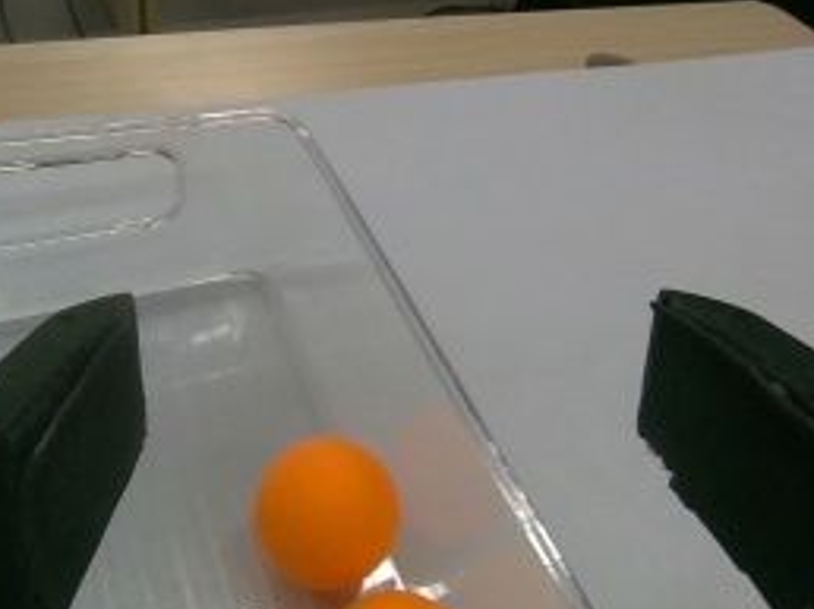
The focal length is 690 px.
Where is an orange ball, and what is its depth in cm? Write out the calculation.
Pixel: (326, 500)
Opposite edges: (328, 437), (328, 588)
Size in pixels = 588 - 437 = 151 px
Real size ≈ 3.9 cm
Depth = focal length · real size / size in pixels = 690 · 3.9 / 151 = 17.8 cm
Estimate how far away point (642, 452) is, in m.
0.252
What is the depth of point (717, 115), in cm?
42.2
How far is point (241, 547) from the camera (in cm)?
20.5
